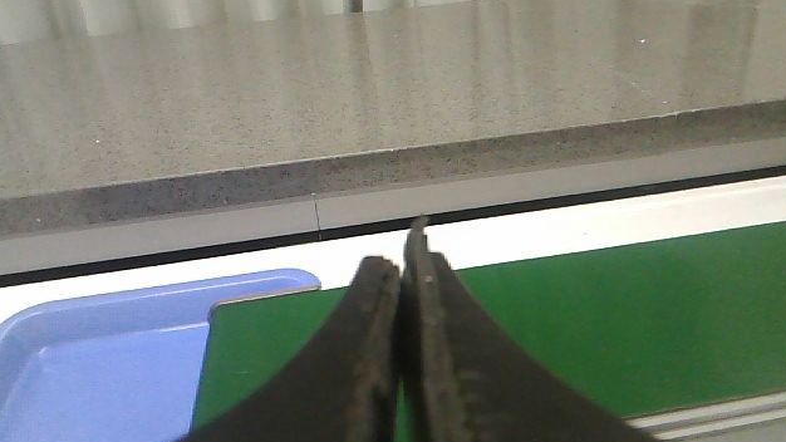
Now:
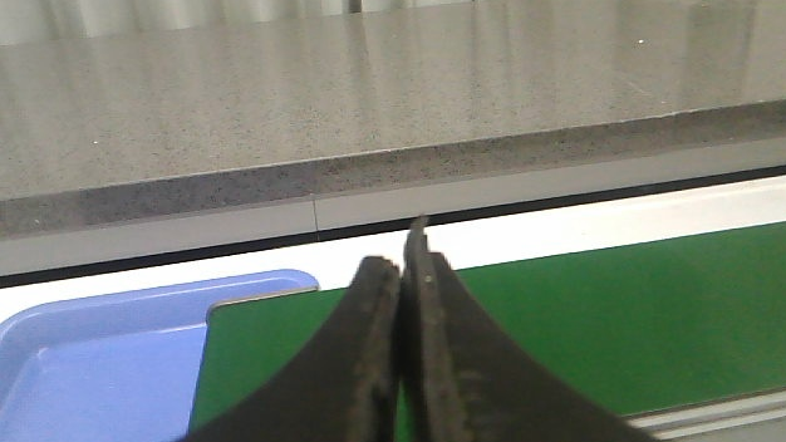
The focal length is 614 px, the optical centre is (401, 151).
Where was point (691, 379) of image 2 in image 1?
[693, 379]
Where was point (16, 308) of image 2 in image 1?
[18, 307]
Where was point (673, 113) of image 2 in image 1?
[675, 113]
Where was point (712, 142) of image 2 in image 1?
[714, 142]
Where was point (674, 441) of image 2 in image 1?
[676, 441]
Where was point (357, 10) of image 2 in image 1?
[358, 9]
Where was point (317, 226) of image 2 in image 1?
[318, 225]
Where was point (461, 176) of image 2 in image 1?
[462, 175]
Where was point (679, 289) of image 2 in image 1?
[682, 289]
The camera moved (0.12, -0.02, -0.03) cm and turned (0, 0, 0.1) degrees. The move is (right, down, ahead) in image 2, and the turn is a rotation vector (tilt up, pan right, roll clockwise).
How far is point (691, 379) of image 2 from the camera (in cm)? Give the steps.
Same point in image 1: (693, 379)
Lens distortion: small
Without the rotation = (693, 379) rotated by (0, 0, -0.1) degrees = (693, 378)
Shift in x = 693 - 691 = 2 px, too small to triangulate
Estimated depth ≈ 35.4 cm
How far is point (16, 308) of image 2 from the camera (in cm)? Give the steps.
Same point in image 1: (18, 307)
Lens distortion: small
Without the rotation = (18, 307) rotated by (0, 0, -0.1) degrees = (18, 308)
Shift in x = 18 - 16 = 2 px, too small to triangulate
Estimated depth ≈ 56.4 cm
